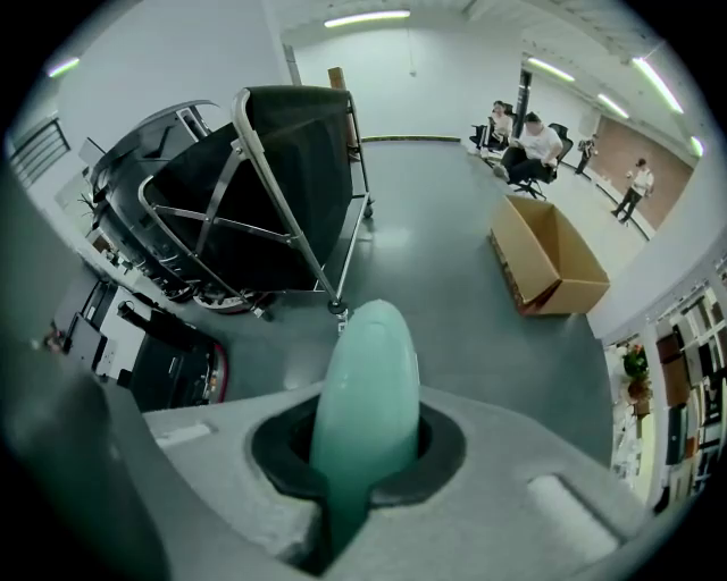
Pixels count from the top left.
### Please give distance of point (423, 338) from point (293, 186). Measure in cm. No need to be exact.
Estimated: 69 cm.

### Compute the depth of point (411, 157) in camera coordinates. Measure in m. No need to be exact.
Its depth is about 1.92 m.

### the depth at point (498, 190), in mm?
The camera is 1317 mm from point (498, 190).

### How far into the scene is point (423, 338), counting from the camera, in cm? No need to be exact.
Estimated at 68 cm.

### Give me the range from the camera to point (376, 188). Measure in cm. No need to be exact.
It's 144 cm away.

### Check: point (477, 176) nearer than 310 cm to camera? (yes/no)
Yes.

